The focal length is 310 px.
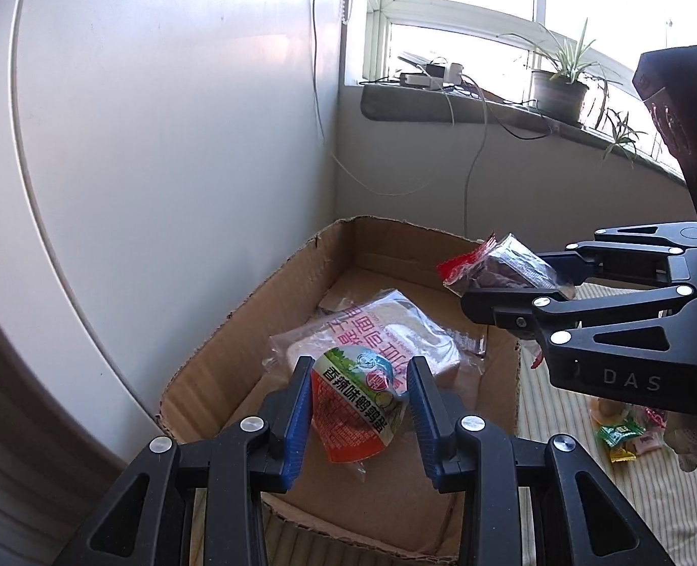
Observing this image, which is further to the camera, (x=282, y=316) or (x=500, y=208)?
(x=500, y=208)

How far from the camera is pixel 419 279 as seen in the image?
31.4cm

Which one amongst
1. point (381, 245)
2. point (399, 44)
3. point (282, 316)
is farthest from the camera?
point (399, 44)

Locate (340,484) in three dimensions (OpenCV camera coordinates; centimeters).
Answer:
(-0.6, 11.7, 15.4)

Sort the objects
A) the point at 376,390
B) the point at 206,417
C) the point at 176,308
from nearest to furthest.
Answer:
1. the point at 376,390
2. the point at 206,417
3. the point at 176,308

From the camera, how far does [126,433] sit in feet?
0.42

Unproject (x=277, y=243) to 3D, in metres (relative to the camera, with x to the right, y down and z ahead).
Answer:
(-0.089, -0.049, 0.381)

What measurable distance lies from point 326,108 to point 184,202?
0.41 meters

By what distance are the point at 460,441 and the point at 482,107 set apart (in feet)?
2.11

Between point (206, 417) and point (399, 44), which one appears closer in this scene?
point (206, 417)

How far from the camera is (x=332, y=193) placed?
651 millimetres

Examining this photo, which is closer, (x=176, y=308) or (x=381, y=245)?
(x=176, y=308)

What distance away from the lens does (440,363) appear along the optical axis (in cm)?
18.7

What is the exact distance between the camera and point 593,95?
0.46 m

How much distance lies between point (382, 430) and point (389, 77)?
797 millimetres

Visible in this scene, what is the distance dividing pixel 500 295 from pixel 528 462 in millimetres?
86

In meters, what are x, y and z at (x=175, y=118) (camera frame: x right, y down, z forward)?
(-0.109, -0.103, 0.153)

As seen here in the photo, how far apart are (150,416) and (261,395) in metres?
0.08

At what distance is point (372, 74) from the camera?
1.10m

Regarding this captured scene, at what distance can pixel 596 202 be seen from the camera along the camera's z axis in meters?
0.56

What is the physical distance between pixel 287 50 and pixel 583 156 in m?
0.64

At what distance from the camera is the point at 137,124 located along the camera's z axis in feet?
0.40

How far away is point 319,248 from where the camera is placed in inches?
10.89
